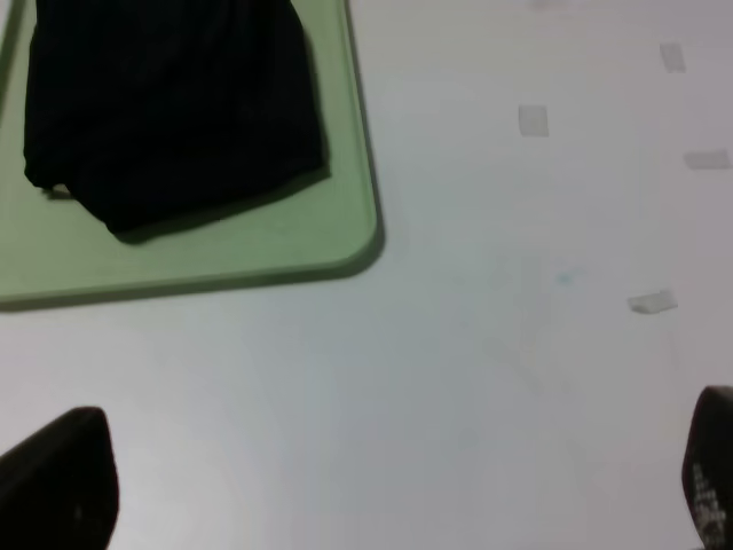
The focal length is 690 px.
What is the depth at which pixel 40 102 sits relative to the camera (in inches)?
17.66

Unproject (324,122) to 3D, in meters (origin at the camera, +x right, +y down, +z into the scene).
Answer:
(-0.030, -0.107, 0.502)

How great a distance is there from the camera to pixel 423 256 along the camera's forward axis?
44.4cm

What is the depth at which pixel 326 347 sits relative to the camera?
411 millimetres

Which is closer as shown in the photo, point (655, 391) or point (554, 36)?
point (655, 391)

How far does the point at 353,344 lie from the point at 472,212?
12.4 cm

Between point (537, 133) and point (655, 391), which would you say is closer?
point (655, 391)

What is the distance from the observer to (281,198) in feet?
1.53

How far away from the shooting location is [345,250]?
1.458 ft

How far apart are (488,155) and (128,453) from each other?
299mm

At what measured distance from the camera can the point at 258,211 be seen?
18.15 inches

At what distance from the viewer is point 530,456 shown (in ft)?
1.24

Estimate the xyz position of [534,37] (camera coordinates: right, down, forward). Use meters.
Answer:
(0.132, -0.183, 0.551)

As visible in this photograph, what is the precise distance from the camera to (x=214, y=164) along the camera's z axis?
0.45 m

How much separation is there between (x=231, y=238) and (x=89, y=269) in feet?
0.29

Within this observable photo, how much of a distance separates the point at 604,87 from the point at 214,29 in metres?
0.28

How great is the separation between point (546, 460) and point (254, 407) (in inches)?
6.38

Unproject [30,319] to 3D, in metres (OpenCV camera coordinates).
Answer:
(-0.202, 0.029, 0.423)

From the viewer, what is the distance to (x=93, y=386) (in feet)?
1.31

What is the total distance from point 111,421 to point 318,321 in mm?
128

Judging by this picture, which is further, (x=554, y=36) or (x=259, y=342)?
(x=554, y=36)
